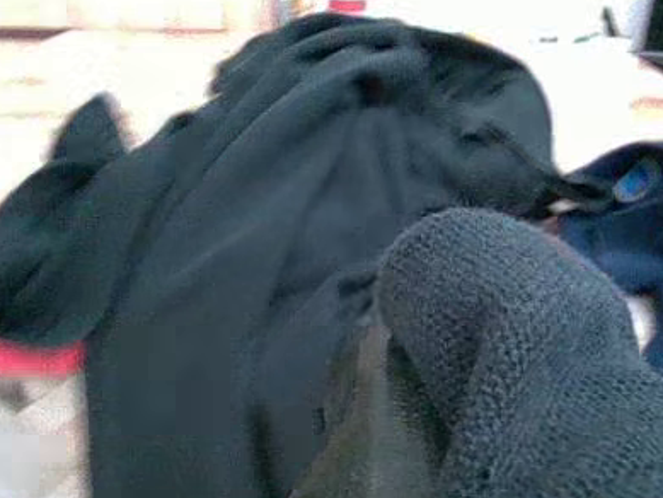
Input: How far into the scene is the surface at (469, 254), counting from the camera?
Output: Around 0.077 metres.
Input: What depth does the camera see the surface at (299, 128) at?
Output: Around 0.349 metres.
Input: the depth at the surface at (476, 145)?
Output: Around 0.390 metres.
Input: The surface at (440, 345) or the surface at (599, 198): which one is nearer the camera?
Output: The surface at (440, 345).
Input: How far does the surface at (96, 4) lie from the point of view of this shot?
Output: Around 1.139 metres.
